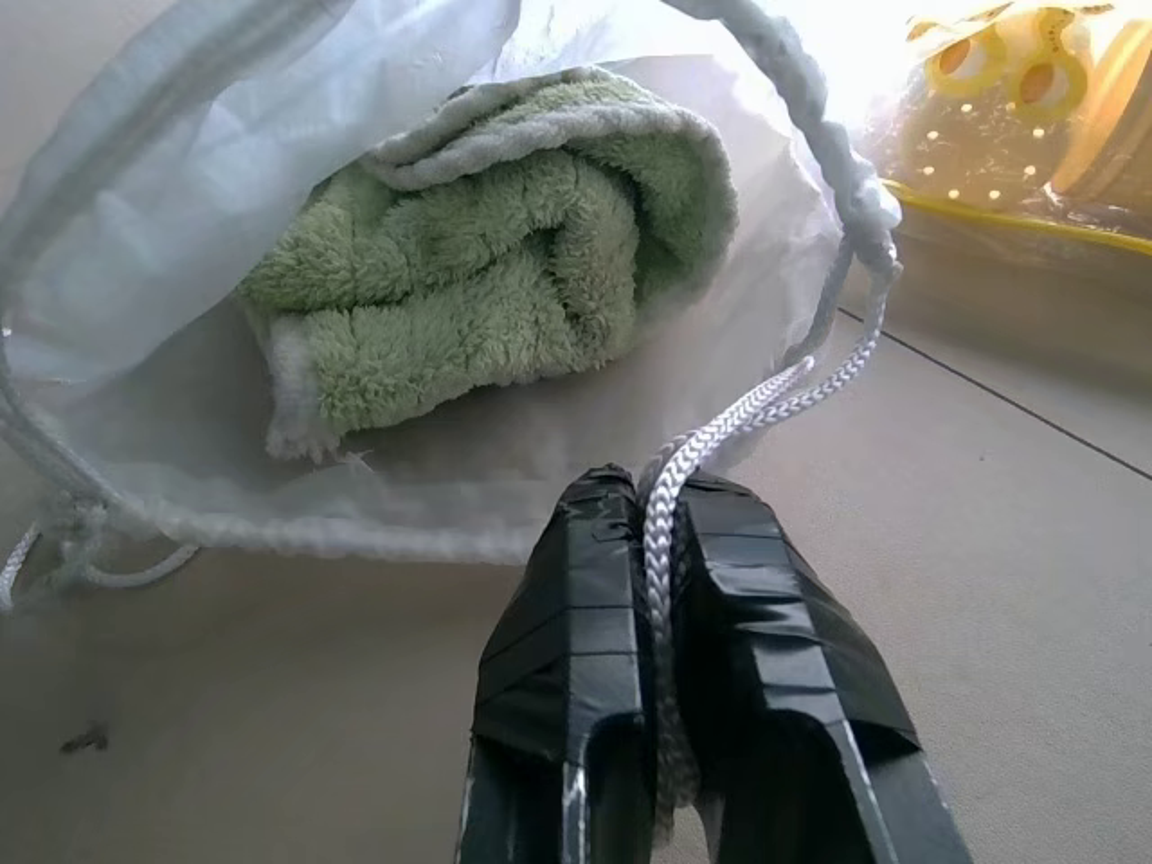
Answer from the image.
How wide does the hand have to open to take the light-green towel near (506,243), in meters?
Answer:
About 0.060 meters.
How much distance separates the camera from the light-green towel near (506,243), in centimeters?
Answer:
About 15.1 centimeters.
